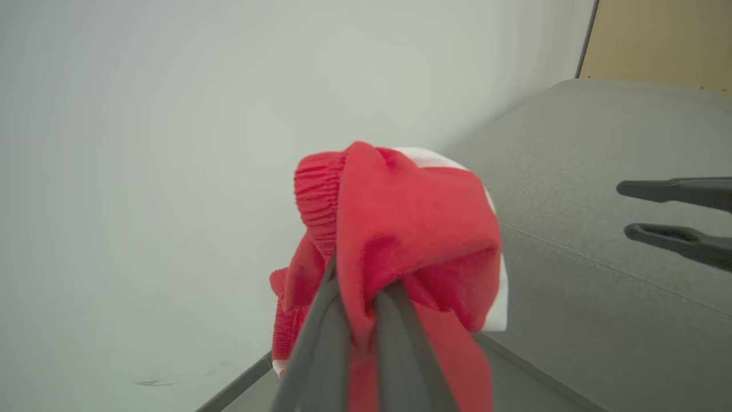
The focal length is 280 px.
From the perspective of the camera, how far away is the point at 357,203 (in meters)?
0.084

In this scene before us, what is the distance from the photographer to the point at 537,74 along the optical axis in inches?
43.30

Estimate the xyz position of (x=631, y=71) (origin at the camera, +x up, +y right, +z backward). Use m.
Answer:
(0.652, 1.353, -1.360)

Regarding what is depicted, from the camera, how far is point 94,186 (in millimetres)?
280

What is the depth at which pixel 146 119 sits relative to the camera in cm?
29.3

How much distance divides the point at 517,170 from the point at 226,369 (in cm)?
62.3

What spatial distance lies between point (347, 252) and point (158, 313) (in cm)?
43.1

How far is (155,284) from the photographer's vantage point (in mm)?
358

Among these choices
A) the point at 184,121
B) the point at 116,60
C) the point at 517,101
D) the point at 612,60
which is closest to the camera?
the point at 116,60

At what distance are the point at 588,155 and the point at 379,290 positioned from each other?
0.560 meters

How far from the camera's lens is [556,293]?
1.207 feet

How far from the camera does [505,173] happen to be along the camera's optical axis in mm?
476

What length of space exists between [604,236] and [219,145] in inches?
19.94

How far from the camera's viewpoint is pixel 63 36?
22.5cm

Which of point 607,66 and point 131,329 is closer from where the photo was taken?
point 131,329

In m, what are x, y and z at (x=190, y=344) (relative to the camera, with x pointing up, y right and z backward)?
(-0.226, -0.272, -0.426)

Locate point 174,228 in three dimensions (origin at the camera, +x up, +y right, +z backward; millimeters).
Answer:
(-38, -244, -352)

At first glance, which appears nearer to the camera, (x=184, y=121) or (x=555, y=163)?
(x=184, y=121)

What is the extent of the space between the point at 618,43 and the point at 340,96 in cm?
169.8

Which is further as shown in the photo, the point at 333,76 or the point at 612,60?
the point at 612,60

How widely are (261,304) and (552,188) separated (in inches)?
20.61

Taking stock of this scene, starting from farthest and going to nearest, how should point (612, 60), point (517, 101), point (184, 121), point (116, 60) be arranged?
point (612, 60) → point (517, 101) → point (184, 121) → point (116, 60)

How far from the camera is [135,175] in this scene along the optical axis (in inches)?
11.95
